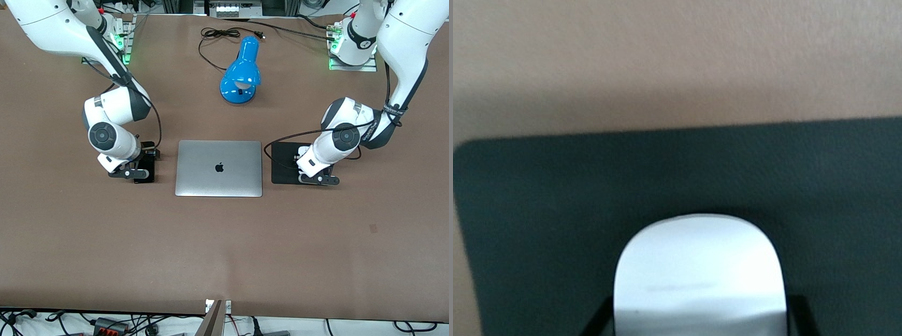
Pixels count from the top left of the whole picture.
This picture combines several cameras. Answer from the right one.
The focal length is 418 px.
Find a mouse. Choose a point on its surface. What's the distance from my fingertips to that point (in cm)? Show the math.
Where the fingertips would meet: at (707, 314), depth ≈ 16.4 cm
Mouse: at (699, 307), depth ≈ 14.0 cm
Forward = object depth − fingertip depth = 14.0 − 16.4 = -2.4 cm
Right of the fingertips ≈ -0.1 cm
Down from the fingertips ≈ -1.2 cm
Straight-line distance = √(forward² + right² + down²) = √((-2.4)² + (-0.1)² + (-1.2)²) = 2.7 cm
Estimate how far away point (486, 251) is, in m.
0.150
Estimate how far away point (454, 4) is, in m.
0.129
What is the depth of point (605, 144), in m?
0.144
